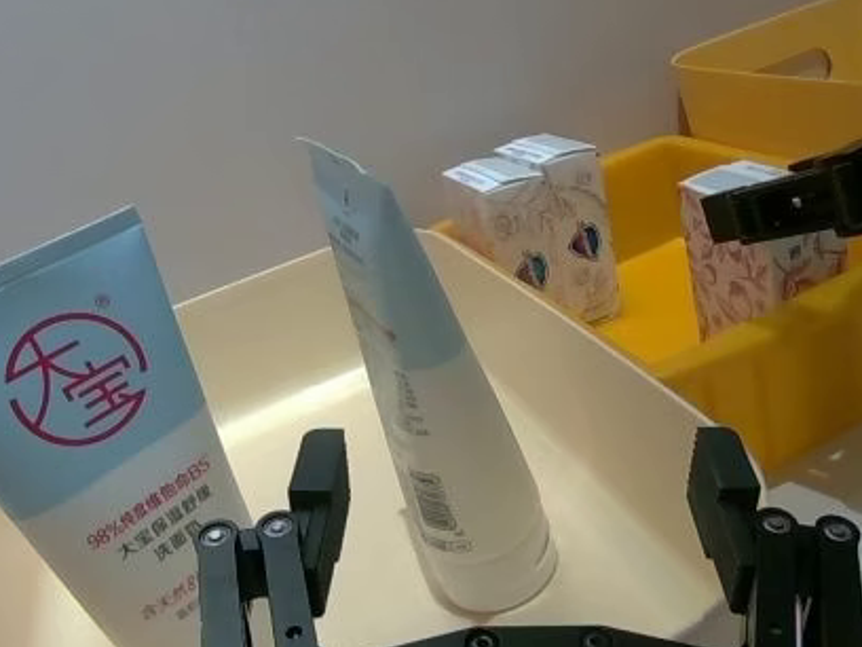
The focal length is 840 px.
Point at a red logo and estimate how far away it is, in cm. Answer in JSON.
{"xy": [75, 364], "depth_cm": 23.9}
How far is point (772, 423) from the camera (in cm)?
32.1
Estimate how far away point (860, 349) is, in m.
0.328
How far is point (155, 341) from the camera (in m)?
0.253
